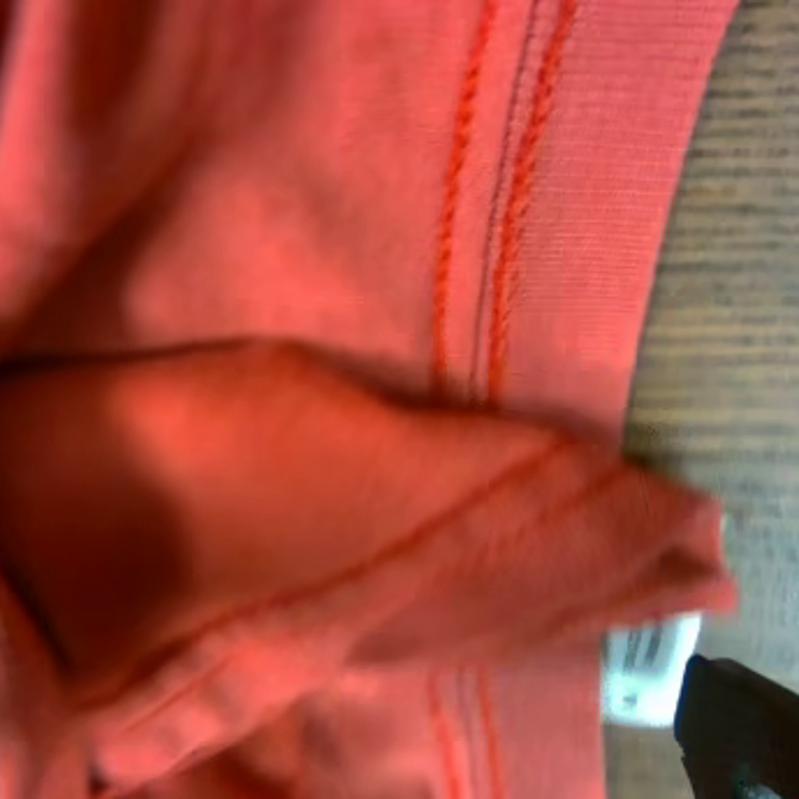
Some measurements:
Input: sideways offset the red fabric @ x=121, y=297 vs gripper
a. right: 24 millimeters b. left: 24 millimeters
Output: b
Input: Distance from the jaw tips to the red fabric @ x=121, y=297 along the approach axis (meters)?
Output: 0.013 meters
